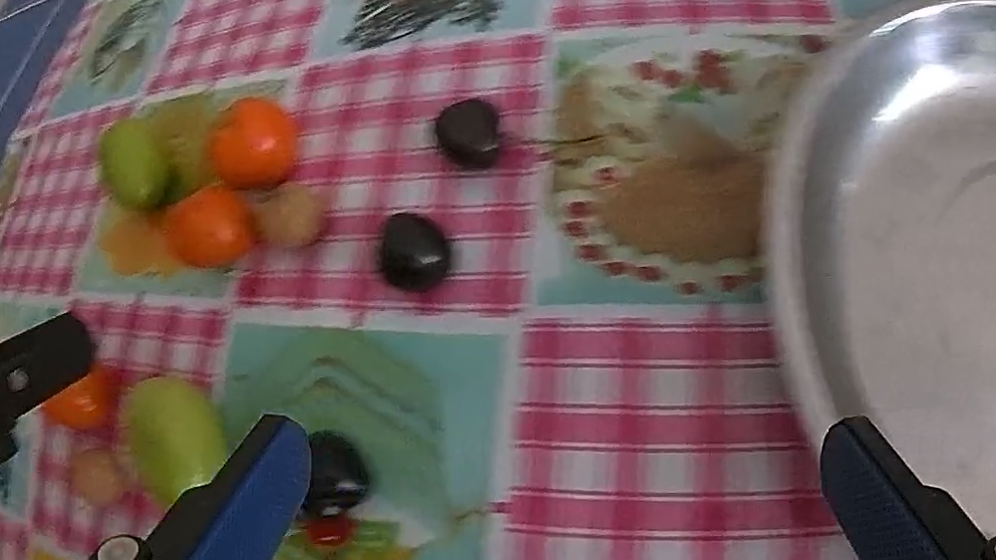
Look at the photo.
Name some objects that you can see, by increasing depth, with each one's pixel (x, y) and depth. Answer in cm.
green mango: [175, 435], 16.7 cm
green mango: [133, 166], 23.3 cm

